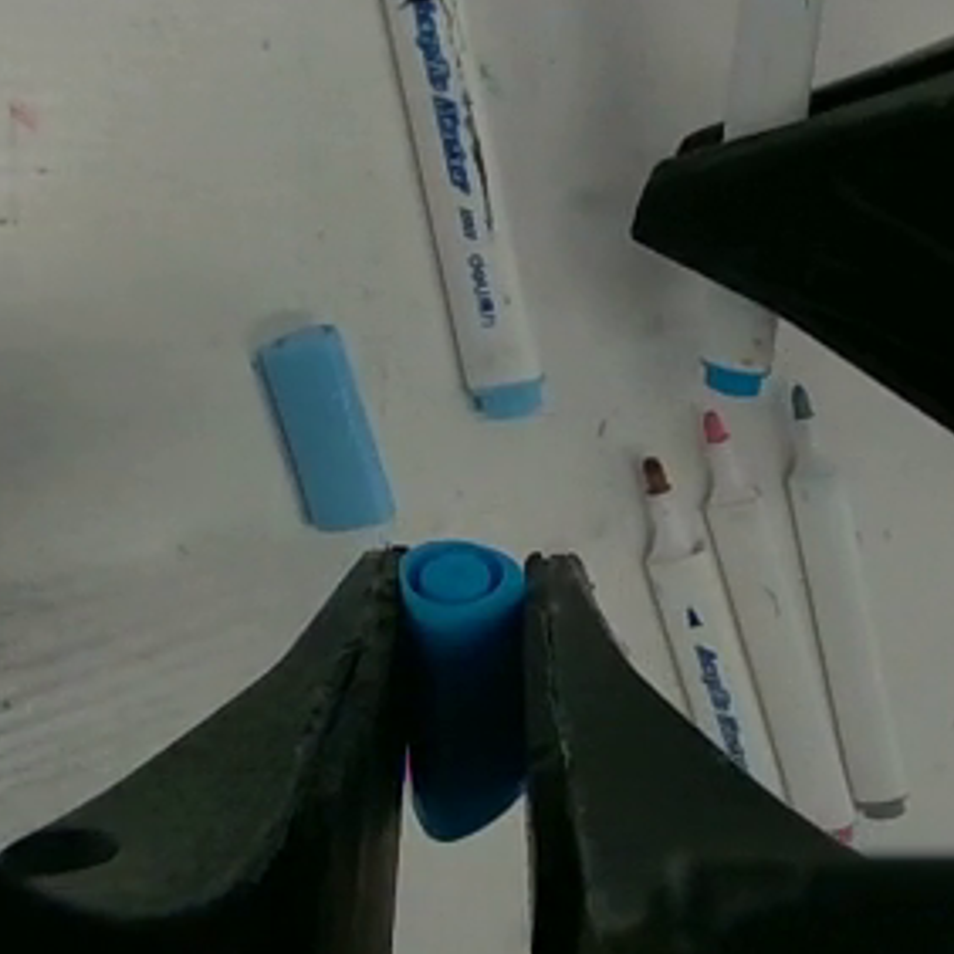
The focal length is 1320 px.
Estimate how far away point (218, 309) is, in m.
0.191
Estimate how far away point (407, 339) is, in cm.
21.8
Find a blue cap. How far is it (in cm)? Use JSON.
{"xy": [461, 593], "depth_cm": 12.7}
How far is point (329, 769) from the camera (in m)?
0.087
